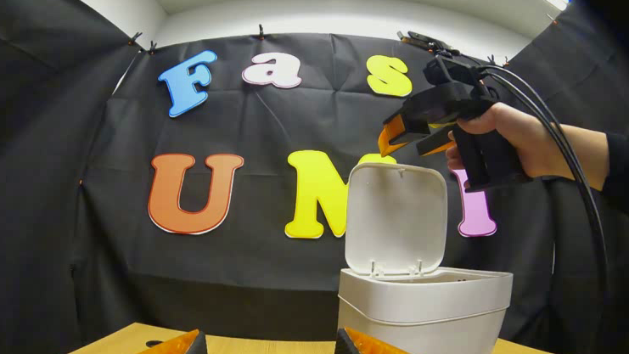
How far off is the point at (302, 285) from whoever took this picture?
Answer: 68 cm
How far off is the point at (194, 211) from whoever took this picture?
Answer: 72 cm
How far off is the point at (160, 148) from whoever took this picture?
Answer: 79 cm
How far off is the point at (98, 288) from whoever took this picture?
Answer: 58 cm
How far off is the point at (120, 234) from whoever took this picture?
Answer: 65 cm
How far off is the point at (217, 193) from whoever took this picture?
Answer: 75 cm
